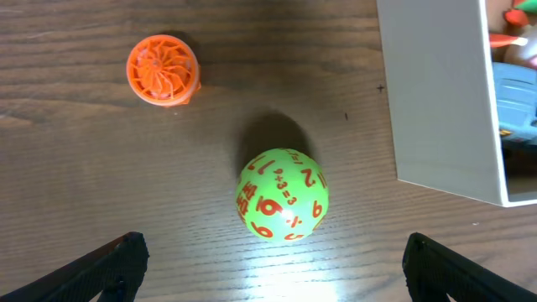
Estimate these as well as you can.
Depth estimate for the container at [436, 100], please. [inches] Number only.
6.7
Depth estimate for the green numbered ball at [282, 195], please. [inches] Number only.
6.5
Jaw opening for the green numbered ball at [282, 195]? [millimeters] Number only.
61
